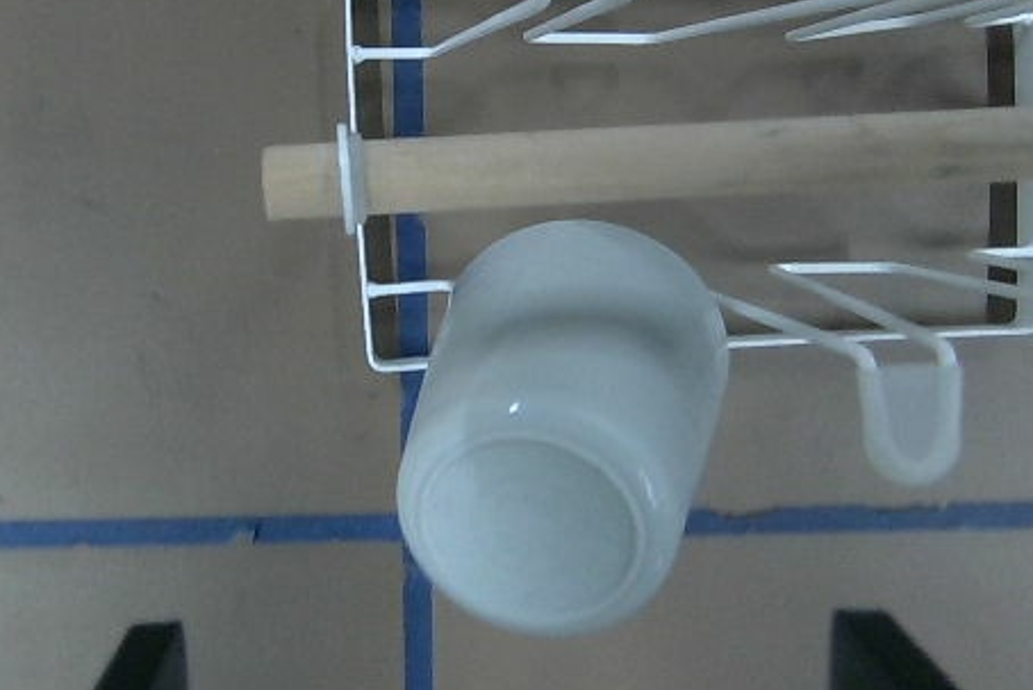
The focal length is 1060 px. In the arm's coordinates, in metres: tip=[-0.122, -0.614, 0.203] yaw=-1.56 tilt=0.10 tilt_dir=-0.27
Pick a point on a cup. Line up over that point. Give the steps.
Cup: pixel (567, 406)
Where the gripper would land: (476, 544)
Error right in the picture ≈ 0.018 m
Error up in the picture ≈ 0.027 m
Picture right, in the arm's axes = (cos(yaw), sin(yaw)) = (cos(-1.56), sin(-1.56)) = (0.011, -1.000)
Picture up, in the arm's axes = (-sin(yaw), cos(yaw)) = (1.000, 0.011)
Move = error right × picture right + error up × picture up = 0.018 × (0.011, -1.000) + 0.027 × (1.000, 0.011) = (0.027, -0.018) m
Target = tip + move = (-0.122, -0.614) + (0.027, -0.018) = (-0.095, -0.632) m
Length of the move = √(0.027² + (-0.018)²) = 0.032 m
Already lined up (within 0.02 m)? 0.032 ≥ 0.02, so no
